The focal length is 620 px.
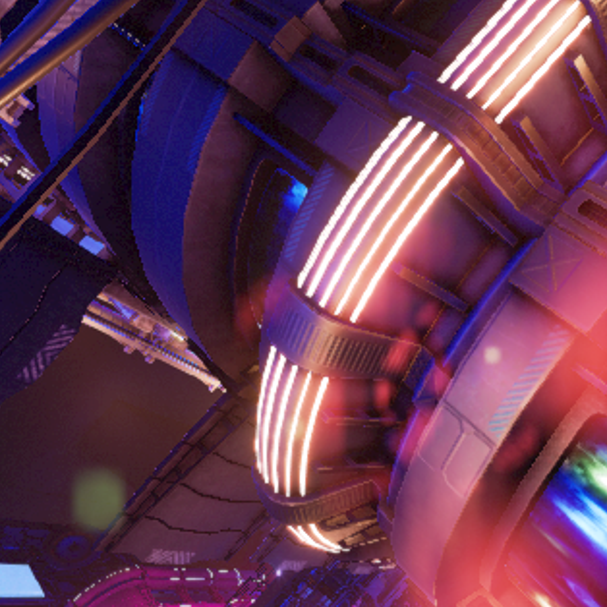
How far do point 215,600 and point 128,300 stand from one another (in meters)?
56.3

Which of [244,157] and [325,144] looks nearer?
[325,144]

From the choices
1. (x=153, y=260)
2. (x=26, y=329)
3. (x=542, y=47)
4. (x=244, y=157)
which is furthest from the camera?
(x=26, y=329)

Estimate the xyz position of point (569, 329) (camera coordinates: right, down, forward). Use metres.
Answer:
(1.96, 0.19, 4.29)

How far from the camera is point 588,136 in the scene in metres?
5.55

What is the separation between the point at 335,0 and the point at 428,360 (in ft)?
13.9

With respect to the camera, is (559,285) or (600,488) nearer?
(559,285)

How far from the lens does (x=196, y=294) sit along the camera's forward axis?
8397 millimetres

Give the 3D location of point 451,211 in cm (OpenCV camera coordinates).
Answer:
(129, -76, 530)

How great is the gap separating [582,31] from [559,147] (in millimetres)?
910

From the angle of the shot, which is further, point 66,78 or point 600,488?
point 66,78

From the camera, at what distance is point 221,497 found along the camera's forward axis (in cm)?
1307

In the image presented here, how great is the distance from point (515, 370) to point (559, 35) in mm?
2779

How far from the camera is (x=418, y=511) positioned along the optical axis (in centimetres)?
540

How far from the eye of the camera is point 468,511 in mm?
4957

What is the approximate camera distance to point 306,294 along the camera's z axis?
5.53 m

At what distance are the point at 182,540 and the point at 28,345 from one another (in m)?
4.83

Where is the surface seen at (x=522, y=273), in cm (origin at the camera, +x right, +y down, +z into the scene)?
(166, -22, 449)

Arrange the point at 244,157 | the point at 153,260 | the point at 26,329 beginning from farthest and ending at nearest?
the point at 26,329 → the point at 153,260 → the point at 244,157

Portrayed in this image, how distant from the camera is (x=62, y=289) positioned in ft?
39.4

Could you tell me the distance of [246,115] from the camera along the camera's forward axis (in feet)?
24.3

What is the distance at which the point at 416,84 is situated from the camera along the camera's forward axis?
5.39 meters

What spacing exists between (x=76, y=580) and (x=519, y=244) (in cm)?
6686
